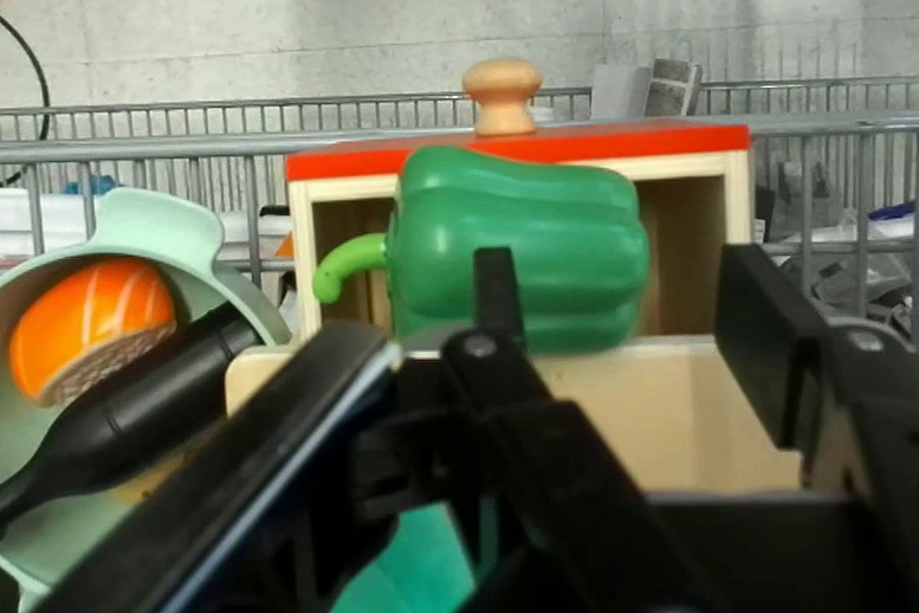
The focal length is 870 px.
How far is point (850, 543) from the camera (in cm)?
8.9
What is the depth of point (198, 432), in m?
0.281
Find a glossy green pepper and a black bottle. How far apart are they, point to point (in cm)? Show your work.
Glossy green pepper: pixel (477, 202), depth ≈ 18.3 cm
Black bottle: pixel (129, 421), depth ≈ 27.0 cm
Offset across the image ≈ 12.7 cm
Depth offset = 27.0 - 18.3 = 8.7 cm
Straight-line distance = √(offset across the image² + depth offset²) = √(12.7² + 8.7²) = 15.4 cm
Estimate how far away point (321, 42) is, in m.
0.994
